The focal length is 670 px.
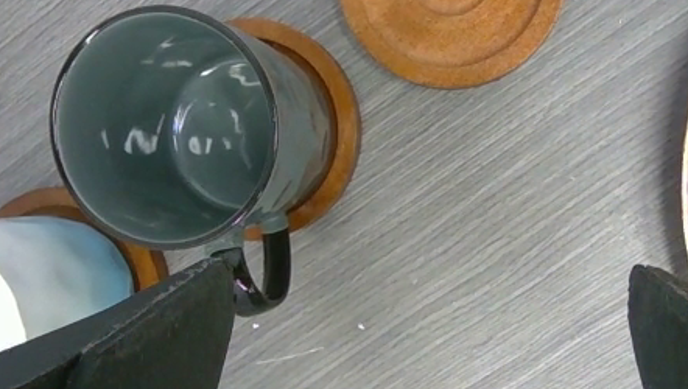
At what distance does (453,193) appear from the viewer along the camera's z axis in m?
0.327

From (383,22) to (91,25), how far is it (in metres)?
0.157

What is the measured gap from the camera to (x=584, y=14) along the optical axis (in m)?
0.306

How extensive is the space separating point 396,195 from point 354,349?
82 millimetres

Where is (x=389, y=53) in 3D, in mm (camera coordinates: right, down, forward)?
(23, -67, 322)

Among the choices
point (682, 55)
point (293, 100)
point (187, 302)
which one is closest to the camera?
point (187, 302)

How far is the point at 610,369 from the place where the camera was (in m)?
0.313

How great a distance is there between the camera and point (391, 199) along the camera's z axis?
13.21 inches

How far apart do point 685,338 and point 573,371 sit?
22.6 centimetres

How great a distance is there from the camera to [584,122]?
0.309 metres

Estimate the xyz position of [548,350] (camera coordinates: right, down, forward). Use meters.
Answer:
(0.101, 0.077, 0.320)

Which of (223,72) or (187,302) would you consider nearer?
(187,302)

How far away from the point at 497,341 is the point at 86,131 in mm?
206

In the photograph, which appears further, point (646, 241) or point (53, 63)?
point (53, 63)

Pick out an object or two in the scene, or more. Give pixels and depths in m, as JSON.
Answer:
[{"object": "dark grey-green cup", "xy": [187, 126], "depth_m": 0.339}, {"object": "coaster", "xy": [344, 117], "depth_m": 0.328}]

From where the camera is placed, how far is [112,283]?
339 millimetres

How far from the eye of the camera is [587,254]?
0.312 m

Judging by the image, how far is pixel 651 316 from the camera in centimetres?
12.5
